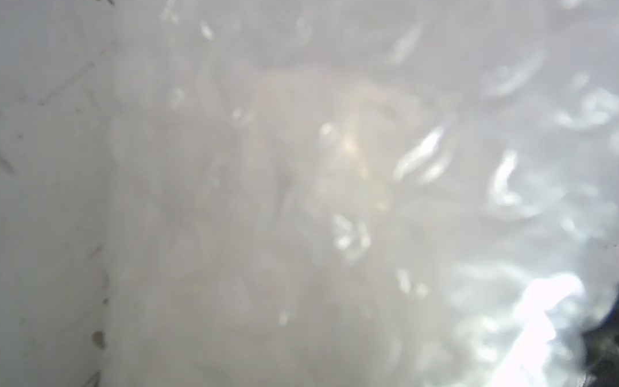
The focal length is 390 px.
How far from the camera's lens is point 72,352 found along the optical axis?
0.279ft

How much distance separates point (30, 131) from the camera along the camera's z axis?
0.240 ft

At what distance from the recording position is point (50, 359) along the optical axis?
0.269 ft

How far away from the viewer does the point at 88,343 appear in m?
0.088

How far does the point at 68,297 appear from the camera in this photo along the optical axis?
0.083 m

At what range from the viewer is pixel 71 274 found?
83mm

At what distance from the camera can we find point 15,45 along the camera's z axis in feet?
0.232

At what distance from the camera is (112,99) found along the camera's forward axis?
0.087 meters

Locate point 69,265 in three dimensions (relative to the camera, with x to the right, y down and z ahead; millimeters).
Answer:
(-53, 15, 83)

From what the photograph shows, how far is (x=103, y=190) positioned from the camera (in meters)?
0.087
